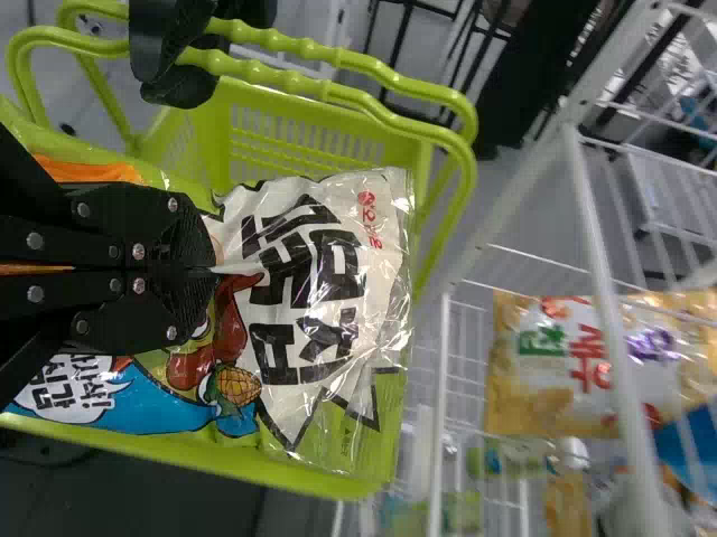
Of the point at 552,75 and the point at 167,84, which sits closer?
the point at 167,84

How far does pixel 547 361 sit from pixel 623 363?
0.884 feet

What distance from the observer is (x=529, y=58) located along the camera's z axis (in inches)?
63.65

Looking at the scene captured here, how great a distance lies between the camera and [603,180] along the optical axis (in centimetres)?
212.7

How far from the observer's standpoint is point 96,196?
115 mm

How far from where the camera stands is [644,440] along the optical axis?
207 mm

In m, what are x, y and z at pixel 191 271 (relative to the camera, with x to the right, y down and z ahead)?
(-0.061, 0.002, 0.156)

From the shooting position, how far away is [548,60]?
1643 millimetres

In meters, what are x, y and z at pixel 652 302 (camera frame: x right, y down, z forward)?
(0.330, 0.042, 0.500)

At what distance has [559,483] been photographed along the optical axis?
430mm

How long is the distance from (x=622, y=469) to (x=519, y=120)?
1.722m

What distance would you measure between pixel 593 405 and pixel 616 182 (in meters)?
1.992

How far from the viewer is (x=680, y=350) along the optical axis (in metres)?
0.444

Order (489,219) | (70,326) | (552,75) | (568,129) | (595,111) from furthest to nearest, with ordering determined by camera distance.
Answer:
(595,111) → (552,75) → (489,219) → (568,129) → (70,326)

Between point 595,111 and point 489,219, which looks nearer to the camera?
point 489,219

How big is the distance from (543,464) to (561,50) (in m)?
1.544

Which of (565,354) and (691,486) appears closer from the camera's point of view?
(691,486)

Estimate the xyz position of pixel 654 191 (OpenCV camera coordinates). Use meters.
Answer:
(1.292, -0.330, 1.941)

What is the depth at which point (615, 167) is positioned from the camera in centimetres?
216.7

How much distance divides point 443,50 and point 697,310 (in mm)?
2279

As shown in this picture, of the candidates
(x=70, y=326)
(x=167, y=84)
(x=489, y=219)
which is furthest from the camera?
(x=489, y=219)

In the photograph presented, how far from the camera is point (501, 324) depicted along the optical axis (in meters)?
0.546

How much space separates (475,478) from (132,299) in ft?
2.312
